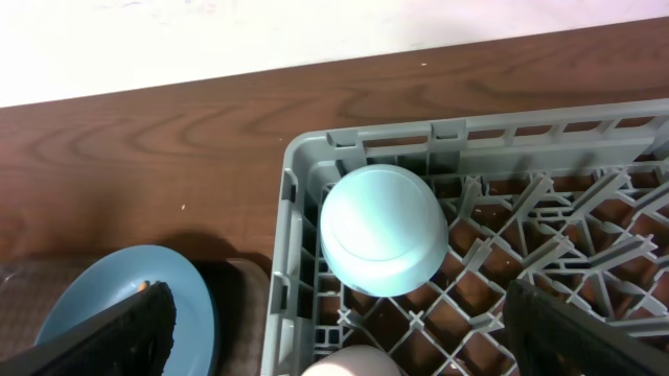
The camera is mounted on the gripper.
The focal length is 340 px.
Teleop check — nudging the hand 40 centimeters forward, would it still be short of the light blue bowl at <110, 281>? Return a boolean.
False
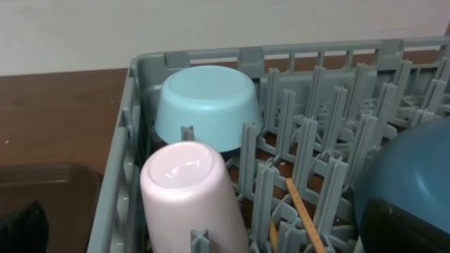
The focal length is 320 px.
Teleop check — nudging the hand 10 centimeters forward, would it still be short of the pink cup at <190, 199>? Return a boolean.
False
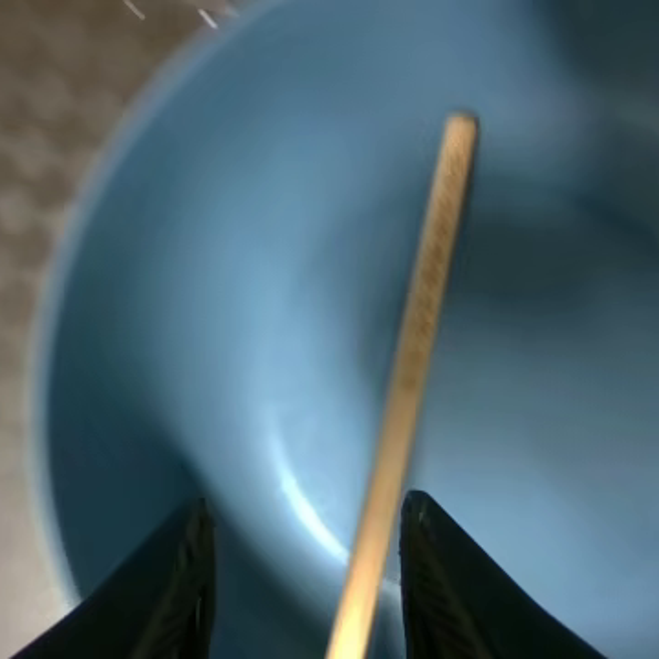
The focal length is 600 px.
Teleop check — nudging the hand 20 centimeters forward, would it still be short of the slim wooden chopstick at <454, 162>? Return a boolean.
False
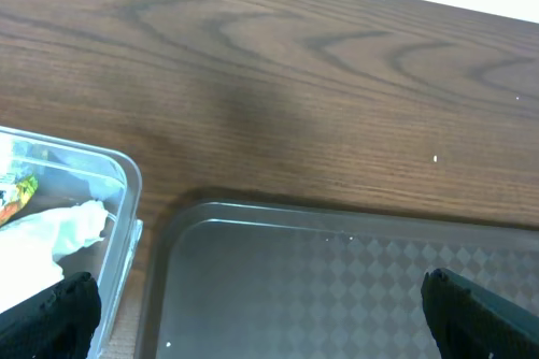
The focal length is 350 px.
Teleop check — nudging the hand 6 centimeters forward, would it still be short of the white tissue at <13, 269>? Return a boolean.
True
